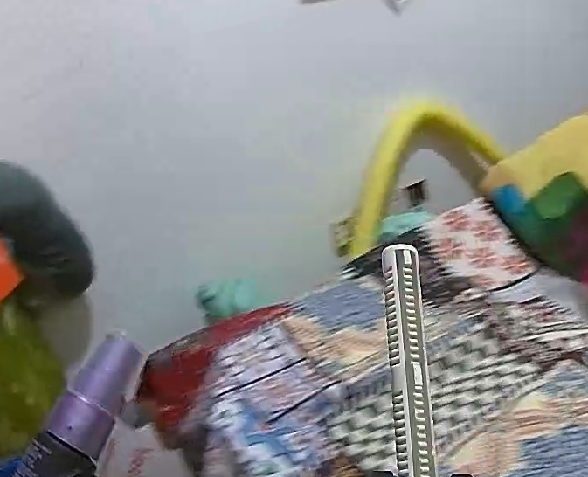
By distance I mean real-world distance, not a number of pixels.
The Euclidean distance from pixel (393, 220) to pixel (129, 70) measures 67 cm.
The Euclidean distance from pixel (59, 341) to pixel (508, 34) measures 152 cm.
The Euclidean distance from pixel (179, 24) to pixel (259, 195) measures 47 cm.
The range from the camera to pixel (129, 70) is 113 cm.
